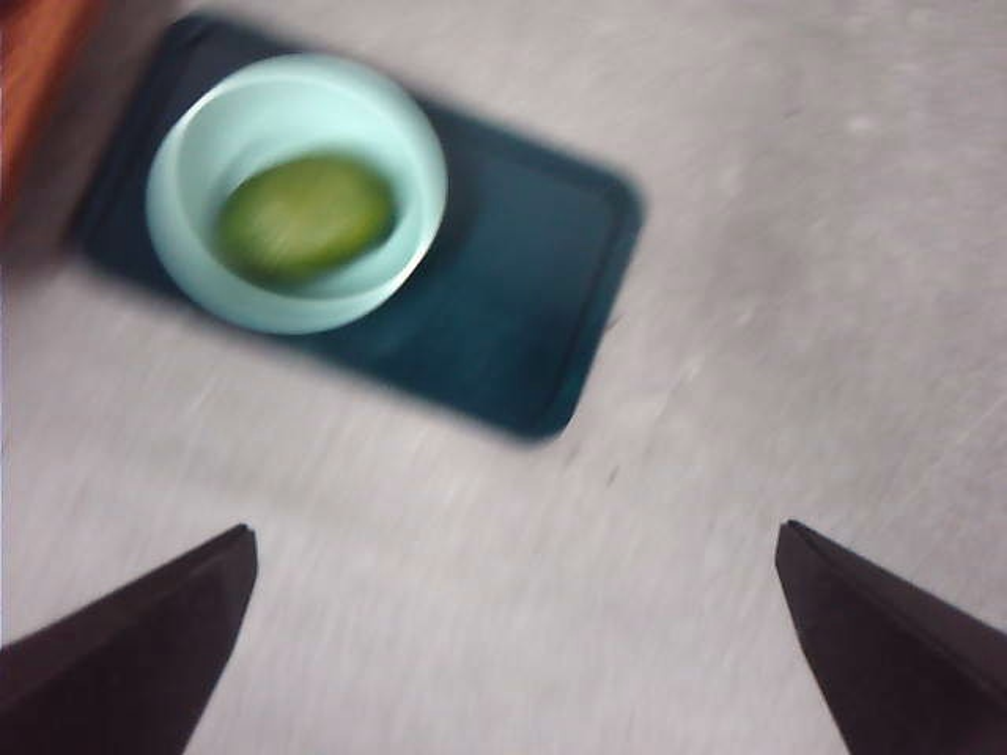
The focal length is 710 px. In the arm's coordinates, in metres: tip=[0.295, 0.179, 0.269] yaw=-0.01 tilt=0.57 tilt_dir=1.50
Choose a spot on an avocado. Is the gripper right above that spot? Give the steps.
Avocado: pixel (304, 216)
Where the gripper would land: (493, 528)
Offset right in the picture ≈ -0.088 m
Offset up in the picture ≈ 0.136 m
Picture right, in the arm's axes = (cos(yaw), sin(yaw)) = (cos(-0.01), sin(-0.01)) = (1.000, -0.010)
Picture up, in the arm's axes = (-sin(yaw), cos(yaw)) = (0.010, 1.000)
Move = offset right * picture right + offset up * picture up = -0.088 * (1.000, -0.010) + 0.136 * (0.010, 1.000) = (-0.087, 0.137) m
Goal = tip + move = (0.295, 0.179) + (-0.087, 0.137) = (0.208, 0.316) m
Distance to move = sqrt((-0.087)^2 + 0.137^2) = 0.162 m
Lined up (within 0.02 m)? 0.162 >= 0.02, so no
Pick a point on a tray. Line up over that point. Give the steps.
Tray: pixel (518, 301)
Where the gripper would land: (493, 528)
Offset right in the picture ≈ 0.011 m
Offset up in the picture ≈ 0.119 m
Picture right, in the arm's axes = (cos(yaw), sin(yaw)) = (cos(-0.01), sin(-0.01)) = (1.000, -0.010)
Picture up, in the arm's axes = (-sin(yaw), cos(yaw)) = (0.010, 1.000)
Move = offset right * picture right + offset up * picture up = 0.011 * (1.000, -0.010) + 0.119 * (0.010, 1.000) = (0.012, 0.119) m
Goal = tip + move = (0.295, 0.179) + (0.012, 0.119) = (0.307, 0.298) m
Distance to move = sqrt(0.012^2 + 0.119^2) = 0.120 m
Already lined up (within 0.02 m)? 0.120 >= 0.02, so no
